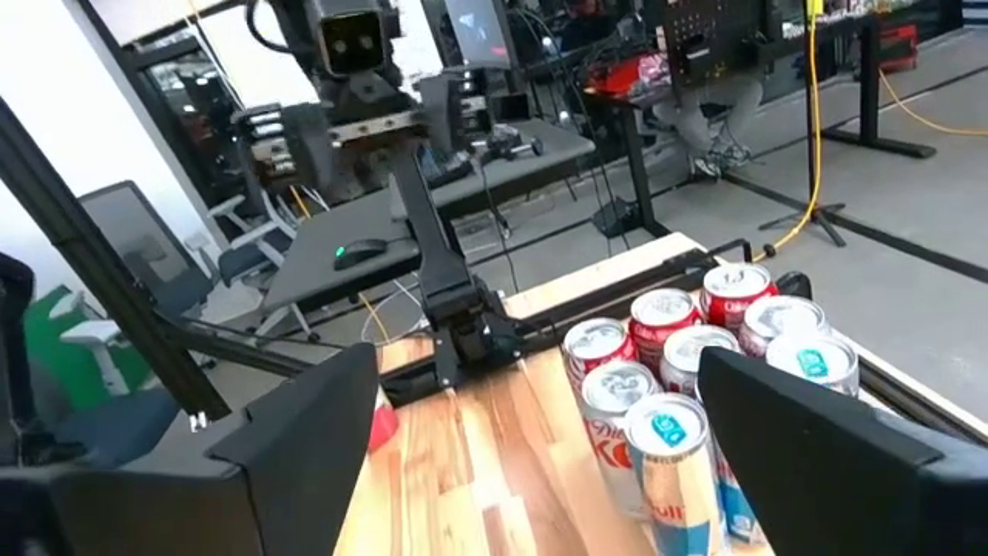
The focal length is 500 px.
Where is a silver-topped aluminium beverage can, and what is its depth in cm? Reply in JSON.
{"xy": [619, 383], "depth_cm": 37.9}
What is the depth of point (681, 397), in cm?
33.2
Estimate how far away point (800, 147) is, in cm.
305.8
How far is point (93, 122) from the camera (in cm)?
274.4
